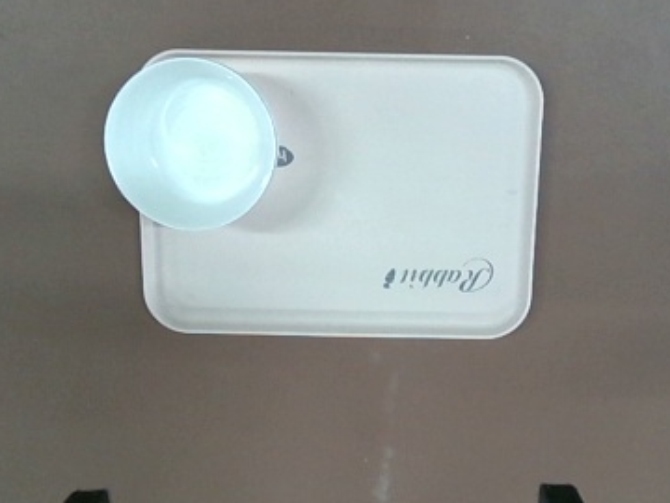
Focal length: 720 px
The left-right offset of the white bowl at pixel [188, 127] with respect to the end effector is 128 millimeters left.
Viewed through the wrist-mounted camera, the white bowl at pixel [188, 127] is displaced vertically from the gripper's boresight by 104 millimeters up.
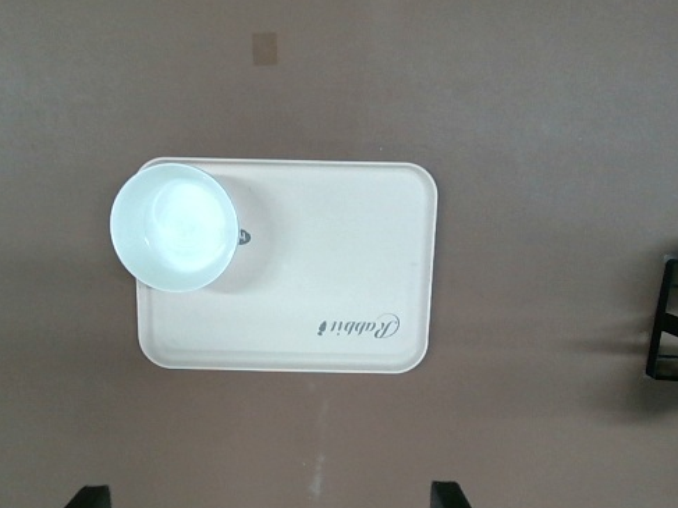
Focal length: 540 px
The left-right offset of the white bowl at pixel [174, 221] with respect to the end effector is 123 millimeters left.
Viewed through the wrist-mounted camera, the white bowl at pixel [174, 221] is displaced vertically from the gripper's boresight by 97 millimeters up.
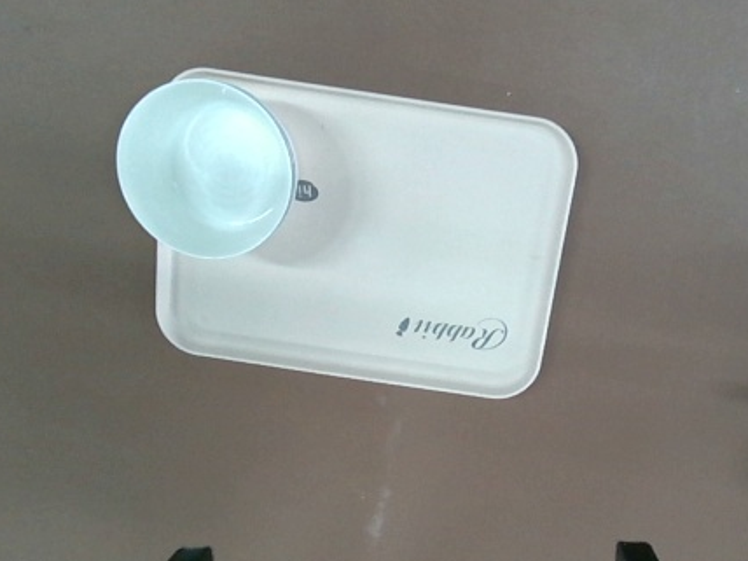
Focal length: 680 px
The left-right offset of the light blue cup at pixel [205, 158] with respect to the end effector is 177 millimeters left.
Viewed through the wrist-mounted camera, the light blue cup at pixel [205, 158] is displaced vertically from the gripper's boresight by 137 millimeters up.
